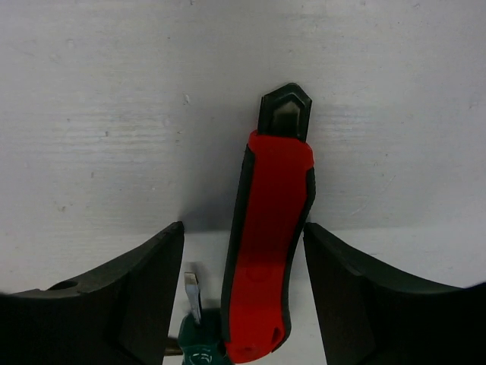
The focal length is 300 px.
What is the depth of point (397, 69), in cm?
11.3
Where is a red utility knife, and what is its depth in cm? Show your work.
Pixel: (269, 243)
Endpoints: (233, 218), (301, 229)
Size in pixels = √((301 - 233)² + (229 - 218)²) = 69 px
Actual size ≈ 3.0 cm
Distance from the camera = focal length · actual size / size in pixels = 300 · 3.0 / 69 = 13.0 cm
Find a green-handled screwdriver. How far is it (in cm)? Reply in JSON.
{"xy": [199, 346], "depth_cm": 16.4}
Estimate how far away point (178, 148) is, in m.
0.128
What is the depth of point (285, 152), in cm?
11.5
